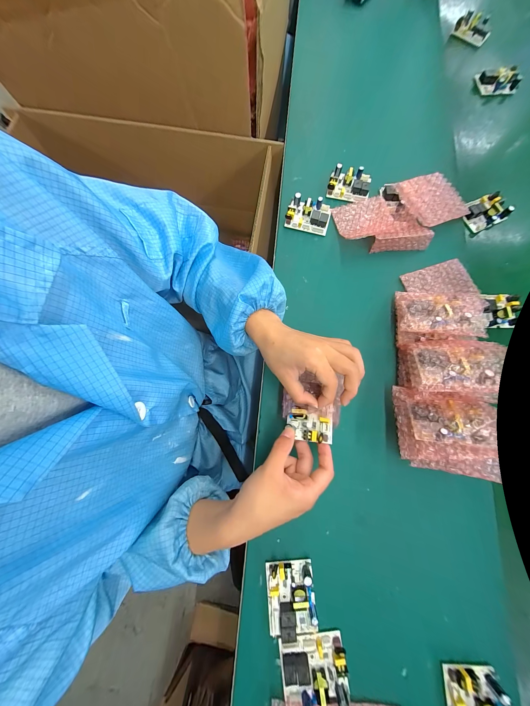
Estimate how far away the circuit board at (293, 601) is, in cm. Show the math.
Edges: (285, 560), (292, 639)
Real size ≈ 10.2 cm
Size in pixels = √((292 - 285)² + (639 - 560)²) = 79 px
Focal length ≈ 230 px
Distance from the camera = focal length · real size / size in pixels = 230 · 10.2 / 79 = 29.7 cm
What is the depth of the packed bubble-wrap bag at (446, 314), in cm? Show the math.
Edges: (395, 314), (486, 319)
Real size ≈ 14.0 cm
Size in pixels = √((486 - 395)² + (319 - 314)²) = 91 px
Distance from the camera = focal length · real size / size in pixels = 230 · 14.0 / 91 = 35.4 cm
